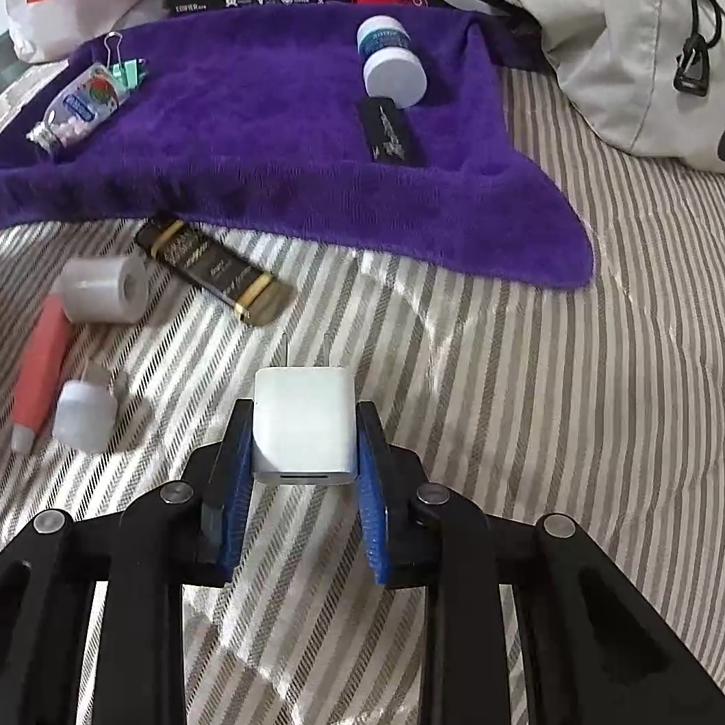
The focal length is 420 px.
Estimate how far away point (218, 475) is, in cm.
8.1
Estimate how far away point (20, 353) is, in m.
0.174
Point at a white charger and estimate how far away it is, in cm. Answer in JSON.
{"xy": [305, 409], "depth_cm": 10.5}
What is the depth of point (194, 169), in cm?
17.0
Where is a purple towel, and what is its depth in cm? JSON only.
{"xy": [241, 129], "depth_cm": 23.3}
